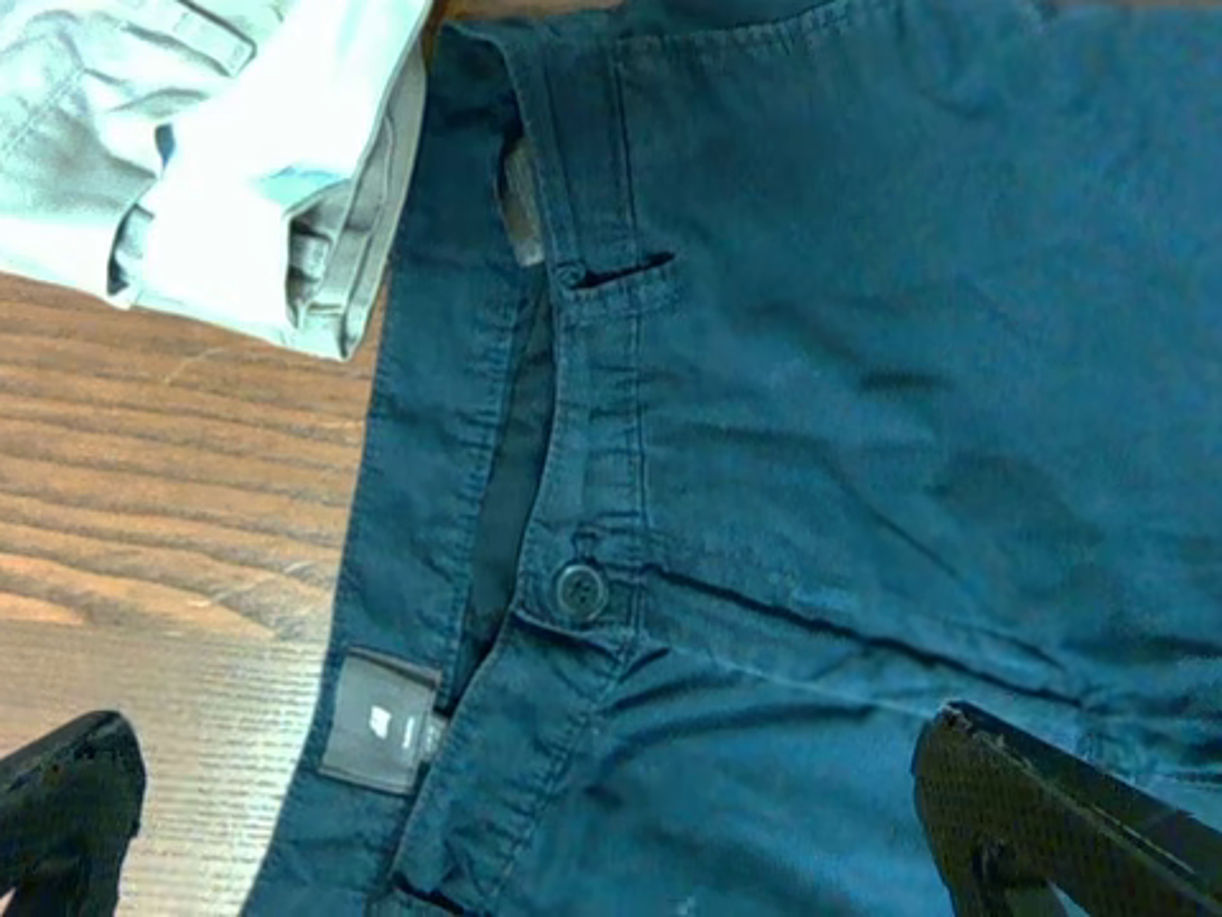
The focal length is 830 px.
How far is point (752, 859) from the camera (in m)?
0.264
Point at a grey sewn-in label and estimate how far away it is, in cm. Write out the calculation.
Pixel: (385, 734)
Opposite edges: (368, 784), (401, 664)
Size in pixels = sqrt((401 - 368)^2 + (784 - 664)^2) = 124 px
Real size ≈ 4.0 cm
Depth = focal length * real size / size in pixels = 830 * 4.0 / 124 = 26.8 cm
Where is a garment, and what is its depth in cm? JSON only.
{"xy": [849, 457], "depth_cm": 26.2}
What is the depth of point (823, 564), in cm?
26.2
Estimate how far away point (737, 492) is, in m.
0.262
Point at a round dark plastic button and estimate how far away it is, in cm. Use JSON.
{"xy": [579, 584], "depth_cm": 26.1}
